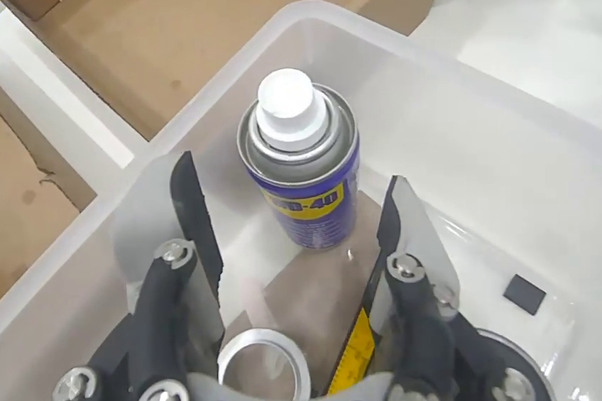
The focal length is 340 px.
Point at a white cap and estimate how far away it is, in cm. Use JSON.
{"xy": [290, 113], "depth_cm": 10.0}
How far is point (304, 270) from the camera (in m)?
0.19
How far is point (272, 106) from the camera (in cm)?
10.0
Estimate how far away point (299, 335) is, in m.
0.18
